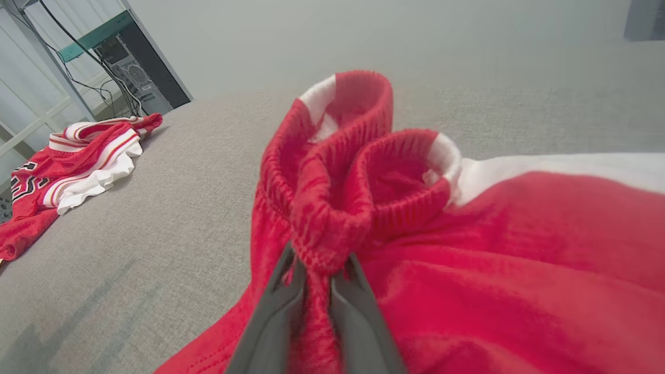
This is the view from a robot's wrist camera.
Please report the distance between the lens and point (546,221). Around 99 mm.
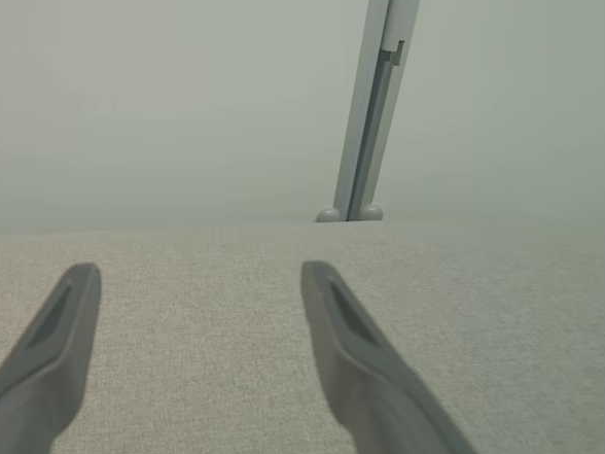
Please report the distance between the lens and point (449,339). Around 372 mm.
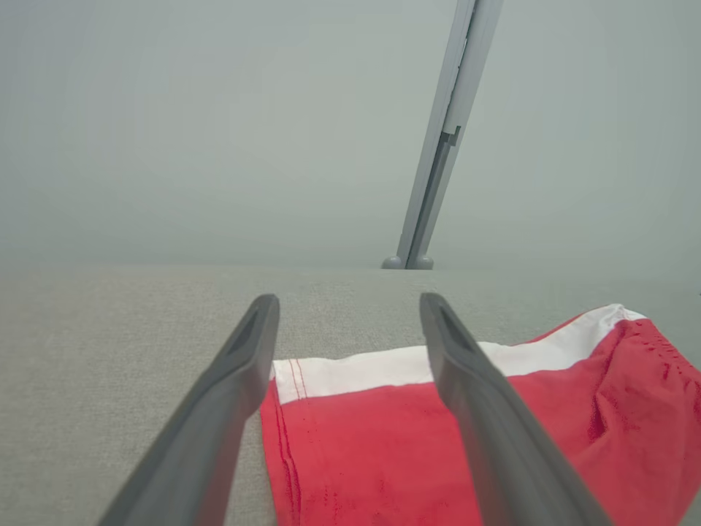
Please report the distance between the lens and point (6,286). Around 303 mm.
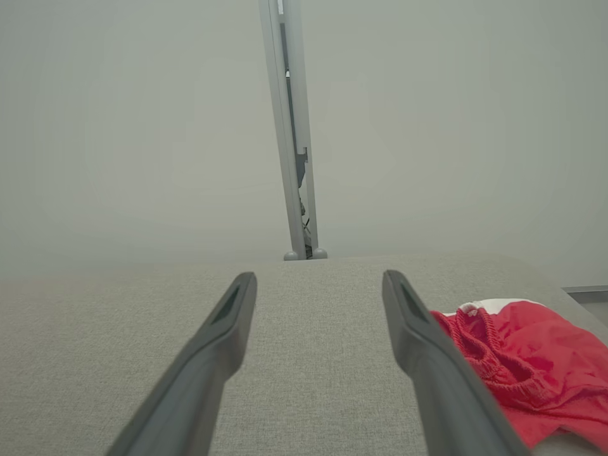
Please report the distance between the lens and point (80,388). Around 297 mm.
